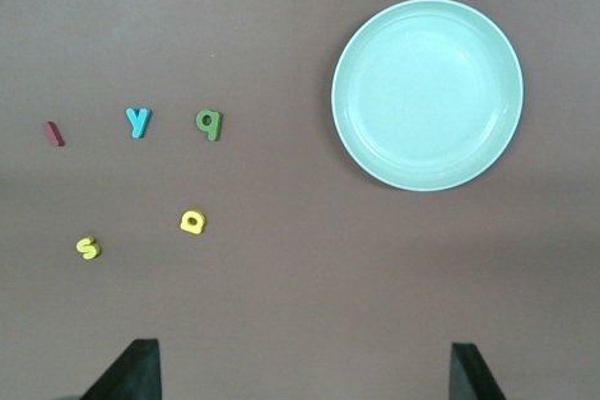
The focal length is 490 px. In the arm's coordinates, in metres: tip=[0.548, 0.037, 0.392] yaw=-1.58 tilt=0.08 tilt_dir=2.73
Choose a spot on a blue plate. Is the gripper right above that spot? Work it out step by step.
Blue plate: pixel (428, 82)
Where the gripper would land: (339, 161)
Error right in the image ≈ 0.096 m
Error up in the image ≈ 0.087 m
Image right, in the arm's axes = (cos(yaw), sin(yaw)) = (cos(-1.58), sin(-1.58)) = (-0.009, -1.000)
Image up, in the arm's axes = (-sin(yaw), cos(yaw)) = (1.000, -0.009)
Move = error right × image right + error up × image up = 0.096 × (-0.009, -1.000) + 0.087 × (1.000, -0.009) = (0.086, -0.097) m
Target = tip + move = (0.548, 0.037) + (0.086, -0.097) = (0.634, -0.060) m
Length of the move = √(0.086² + (-0.097)²) = 0.130 m
Lined up (within 0.02 m)? 0.130 ≥ 0.02, so no
